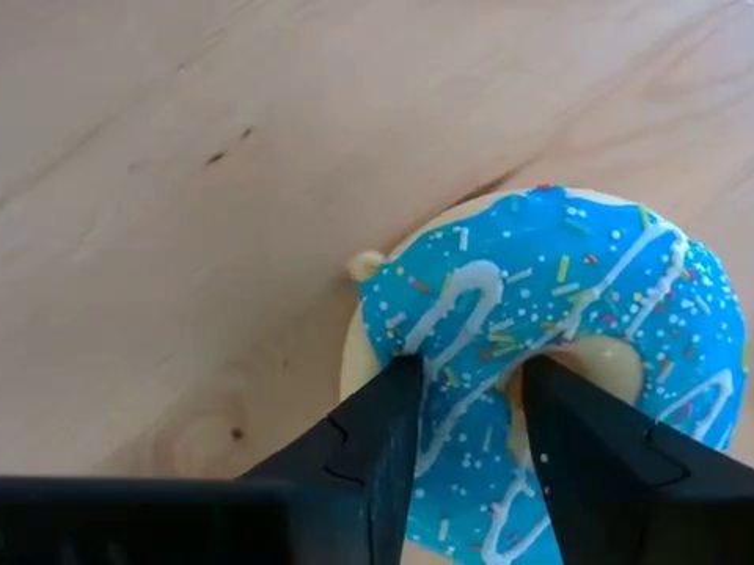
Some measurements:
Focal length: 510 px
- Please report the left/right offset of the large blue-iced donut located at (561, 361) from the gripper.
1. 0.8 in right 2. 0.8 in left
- 1
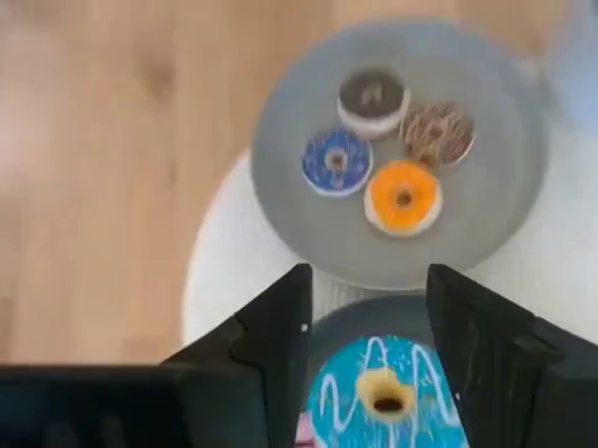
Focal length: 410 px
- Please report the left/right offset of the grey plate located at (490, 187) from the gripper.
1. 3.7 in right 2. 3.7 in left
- 1
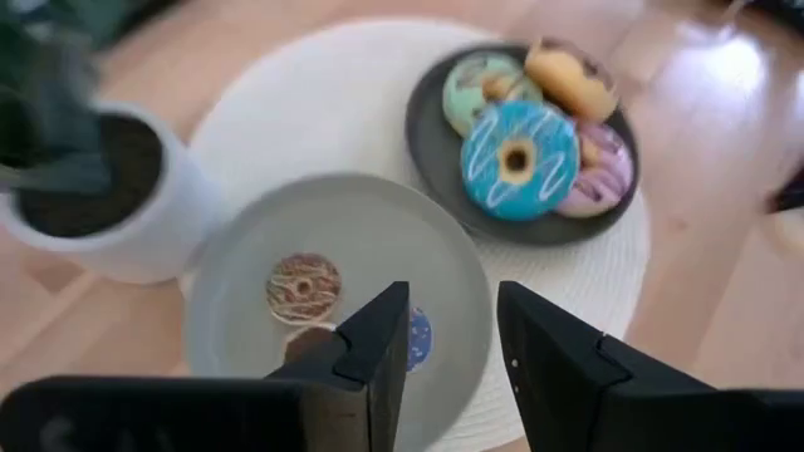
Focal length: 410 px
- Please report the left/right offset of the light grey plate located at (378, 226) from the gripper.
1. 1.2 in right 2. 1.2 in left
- 2
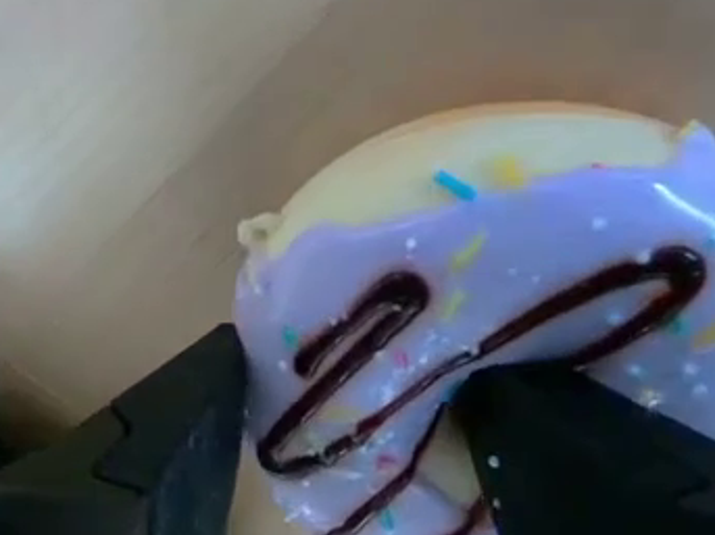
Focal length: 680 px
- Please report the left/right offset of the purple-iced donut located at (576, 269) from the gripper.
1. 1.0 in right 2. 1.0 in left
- 1
